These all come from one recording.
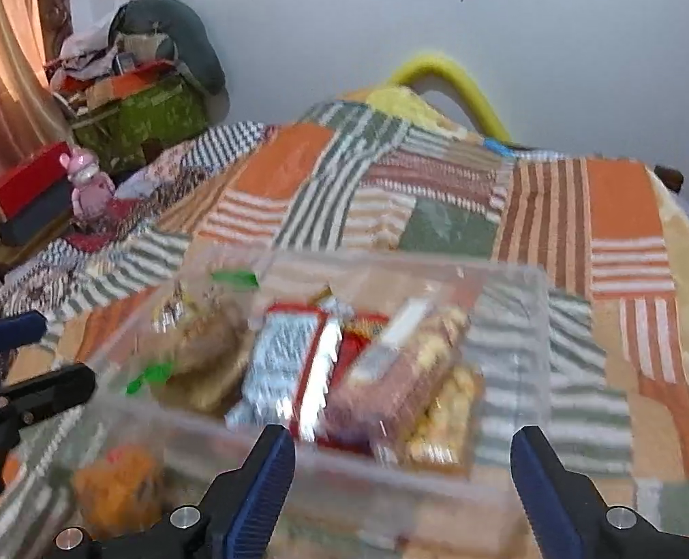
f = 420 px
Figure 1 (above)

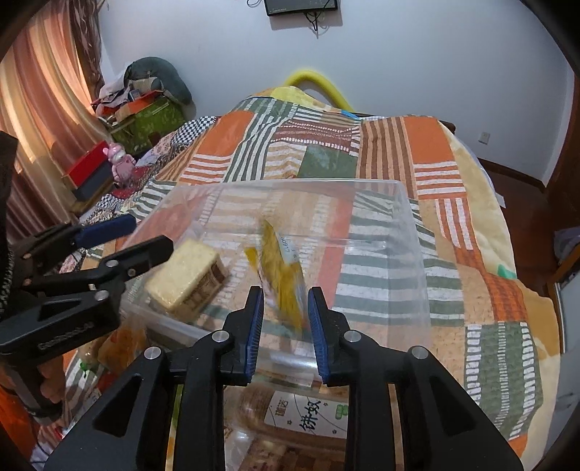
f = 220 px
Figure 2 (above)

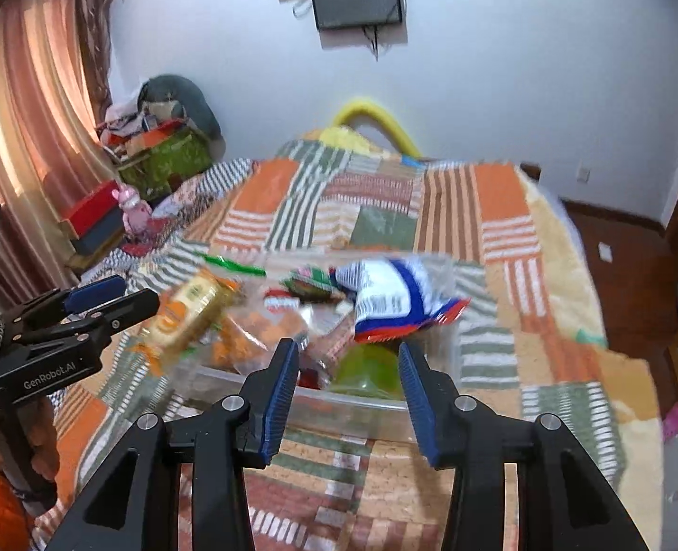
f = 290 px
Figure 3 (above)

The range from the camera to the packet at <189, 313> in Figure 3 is 21 centimetres.
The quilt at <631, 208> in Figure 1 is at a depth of 46 centimetres.
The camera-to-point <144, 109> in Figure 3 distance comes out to 125 centimetres.
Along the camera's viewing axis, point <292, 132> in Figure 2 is 47 centimetres out.
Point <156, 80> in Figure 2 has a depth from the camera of 107 centimetres.
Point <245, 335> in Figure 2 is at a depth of 8 centimetres.
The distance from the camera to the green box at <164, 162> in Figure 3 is 128 centimetres.
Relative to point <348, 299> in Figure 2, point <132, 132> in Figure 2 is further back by 96 centimetres.
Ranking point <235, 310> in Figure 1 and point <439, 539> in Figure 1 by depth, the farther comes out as point <235, 310> in Figure 1.
